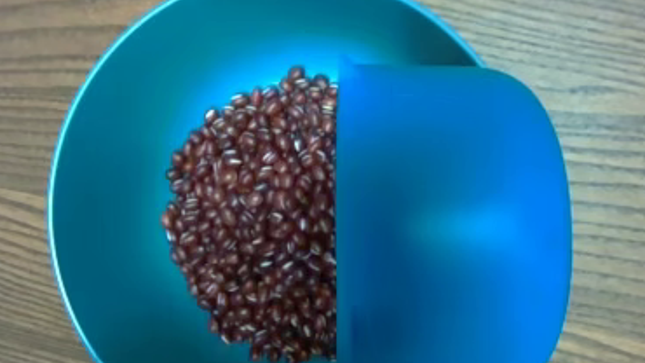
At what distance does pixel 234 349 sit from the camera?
0.791ft

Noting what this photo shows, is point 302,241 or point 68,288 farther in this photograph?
point 302,241

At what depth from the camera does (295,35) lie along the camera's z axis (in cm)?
23.2

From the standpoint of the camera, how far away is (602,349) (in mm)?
268

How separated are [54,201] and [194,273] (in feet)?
0.221

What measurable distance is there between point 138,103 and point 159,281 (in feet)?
0.243

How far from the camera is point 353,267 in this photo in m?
0.089

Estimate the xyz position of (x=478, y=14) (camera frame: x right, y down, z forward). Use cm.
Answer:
(7.8, -8.2, 28.2)

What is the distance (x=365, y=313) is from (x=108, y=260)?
0.162m

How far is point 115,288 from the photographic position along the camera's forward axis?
0.221 metres

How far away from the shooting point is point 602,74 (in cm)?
27.2

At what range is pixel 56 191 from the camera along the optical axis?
202mm

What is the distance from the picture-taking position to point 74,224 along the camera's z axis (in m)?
0.210

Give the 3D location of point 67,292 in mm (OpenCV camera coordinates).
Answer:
(-89, 39, 201)

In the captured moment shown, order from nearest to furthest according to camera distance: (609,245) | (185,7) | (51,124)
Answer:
(185,7) < (609,245) < (51,124)

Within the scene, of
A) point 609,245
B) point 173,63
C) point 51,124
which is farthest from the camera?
point 51,124

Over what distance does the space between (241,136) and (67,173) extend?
7.1 centimetres

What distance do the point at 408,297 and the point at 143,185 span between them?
0.586ft

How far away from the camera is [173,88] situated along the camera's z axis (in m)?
0.234

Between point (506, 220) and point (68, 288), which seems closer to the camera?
point (506, 220)

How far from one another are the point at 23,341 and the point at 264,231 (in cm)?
17.5

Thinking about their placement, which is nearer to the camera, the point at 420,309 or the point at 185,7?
the point at 420,309

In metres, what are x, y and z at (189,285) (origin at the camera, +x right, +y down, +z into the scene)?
(-0.057, 0.045, 0.248)
